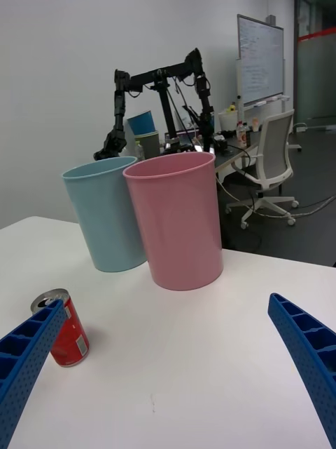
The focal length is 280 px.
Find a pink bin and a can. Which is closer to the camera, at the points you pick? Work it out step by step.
Pink bin: pixel (176, 209), depth ≈ 43.6 cm
Can: pixel (71, 345), depth ≈ 38.5 cm
Compare the depths: 38.5 < 43.6
Closer to the camera: can
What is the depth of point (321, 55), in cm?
571.7
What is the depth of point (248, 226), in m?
2.599
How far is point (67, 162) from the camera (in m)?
1.813
